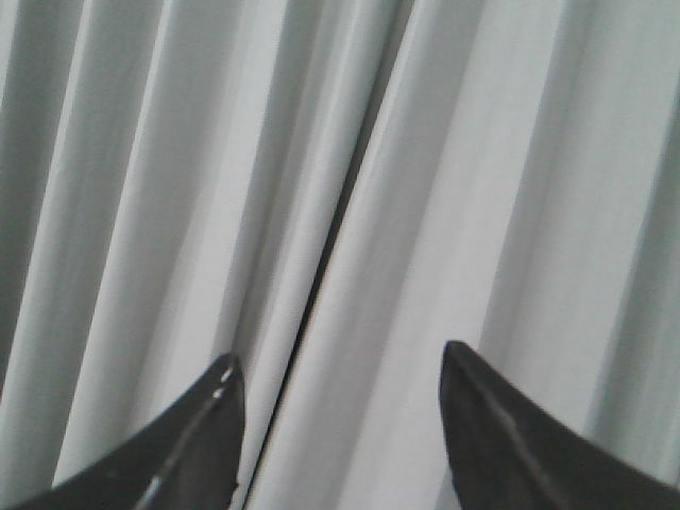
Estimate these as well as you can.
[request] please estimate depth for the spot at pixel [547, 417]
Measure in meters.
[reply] About 0.080 meters
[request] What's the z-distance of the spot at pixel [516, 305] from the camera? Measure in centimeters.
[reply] About 69.8 centimeters
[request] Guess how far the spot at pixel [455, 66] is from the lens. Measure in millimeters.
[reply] About 663 millimeters
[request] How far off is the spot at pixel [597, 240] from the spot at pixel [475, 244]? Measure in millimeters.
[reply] About 157 millimeters
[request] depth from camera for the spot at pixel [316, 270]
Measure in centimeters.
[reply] About 66.9 centimeters
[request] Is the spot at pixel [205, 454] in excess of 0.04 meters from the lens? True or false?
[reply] True
